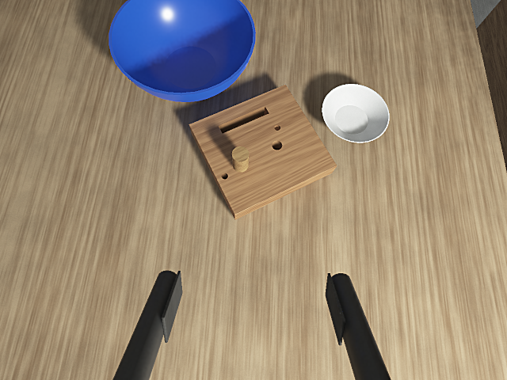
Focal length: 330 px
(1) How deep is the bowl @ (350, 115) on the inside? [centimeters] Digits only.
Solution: 1.6
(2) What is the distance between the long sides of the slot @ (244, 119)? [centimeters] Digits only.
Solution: 1.1
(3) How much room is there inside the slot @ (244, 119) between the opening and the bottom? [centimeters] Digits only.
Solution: 1.9
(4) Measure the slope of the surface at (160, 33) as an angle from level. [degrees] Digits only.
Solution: 46
